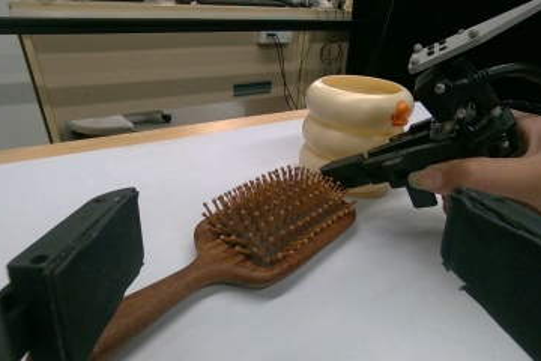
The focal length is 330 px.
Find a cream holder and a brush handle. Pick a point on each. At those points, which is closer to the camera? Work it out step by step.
Cream holder: pixel (359, 107), depth ≈ 27.9 cm
Brush handle: pixel (148, 304), depth ≈ 18.4 cm
Depths: 18.4 < 27.9
Answer: brush handle
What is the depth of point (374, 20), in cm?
138.3
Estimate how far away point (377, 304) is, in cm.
20.7
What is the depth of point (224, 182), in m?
0.335
